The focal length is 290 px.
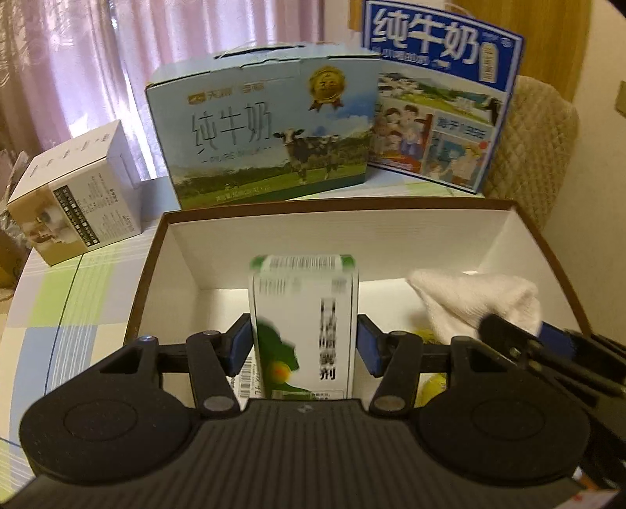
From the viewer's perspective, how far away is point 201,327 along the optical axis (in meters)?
0.281

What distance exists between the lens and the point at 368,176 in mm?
449

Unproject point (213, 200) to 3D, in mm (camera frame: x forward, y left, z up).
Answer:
(367, 120, 64)

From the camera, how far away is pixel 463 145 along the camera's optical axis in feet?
1.241

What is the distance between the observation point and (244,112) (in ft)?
0.969

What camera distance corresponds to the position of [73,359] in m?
0.243

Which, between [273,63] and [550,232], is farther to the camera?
[550,232]

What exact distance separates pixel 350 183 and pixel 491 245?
22.4cm

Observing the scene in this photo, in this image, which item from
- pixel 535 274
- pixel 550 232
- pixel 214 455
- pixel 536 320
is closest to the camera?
pixel 214 455

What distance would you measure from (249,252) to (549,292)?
0.285m

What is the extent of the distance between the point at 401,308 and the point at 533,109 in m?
0.543

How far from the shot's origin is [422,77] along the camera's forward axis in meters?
0.331

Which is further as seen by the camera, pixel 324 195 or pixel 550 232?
pixel 550 232

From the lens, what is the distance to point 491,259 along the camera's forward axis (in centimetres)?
29.1

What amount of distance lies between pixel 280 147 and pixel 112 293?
281 millimetres

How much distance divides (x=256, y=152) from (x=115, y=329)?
0.887ft

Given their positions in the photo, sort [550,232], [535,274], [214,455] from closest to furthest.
1. [214,455]
2. [535,274]
3. [550,232]

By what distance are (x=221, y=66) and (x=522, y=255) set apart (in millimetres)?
367

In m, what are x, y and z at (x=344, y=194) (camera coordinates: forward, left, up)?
(0.420, -0.056, 0.081)

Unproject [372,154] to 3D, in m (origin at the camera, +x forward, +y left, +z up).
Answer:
(0.451, -0.108, 0.156)

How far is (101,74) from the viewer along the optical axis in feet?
2.746

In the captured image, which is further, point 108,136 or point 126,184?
point 126,184

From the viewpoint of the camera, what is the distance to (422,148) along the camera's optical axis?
41.2cm
